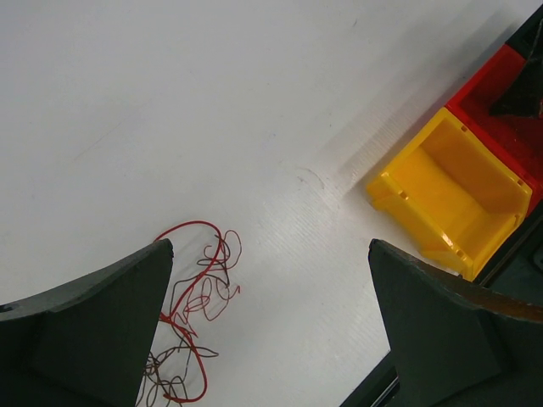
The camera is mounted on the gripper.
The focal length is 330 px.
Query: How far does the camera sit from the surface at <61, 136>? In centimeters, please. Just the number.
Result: 41.7
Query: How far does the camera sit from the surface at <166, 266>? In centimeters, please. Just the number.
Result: 14.1
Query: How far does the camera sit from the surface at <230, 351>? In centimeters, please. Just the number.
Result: 39.8
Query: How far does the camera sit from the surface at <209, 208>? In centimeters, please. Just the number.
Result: 42.0
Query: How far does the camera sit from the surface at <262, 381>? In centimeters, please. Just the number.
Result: 39.6
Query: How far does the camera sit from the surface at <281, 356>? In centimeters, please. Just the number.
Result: 40.2
